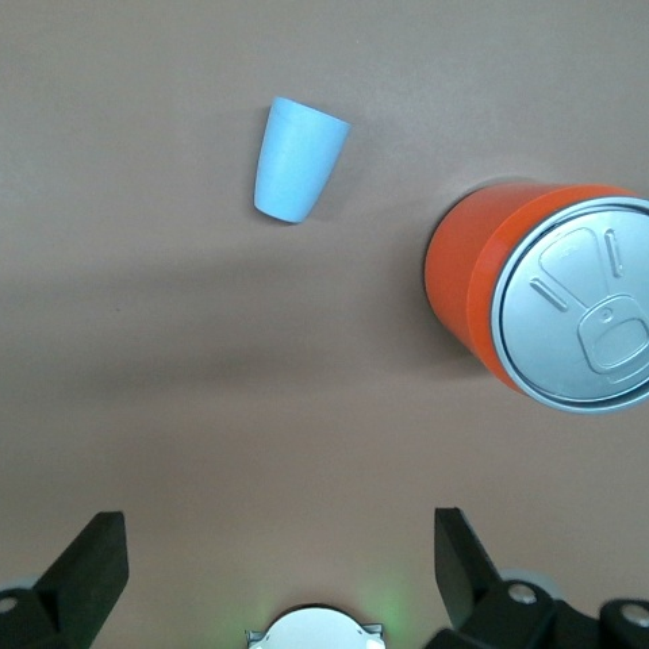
Looking at this photo directly, which side of the picture is the grey lid on, right or left? Right
Measuring sideways from the grey lid, which edge of the frame, left or right, could a ruler reach only in the longest distance? Left
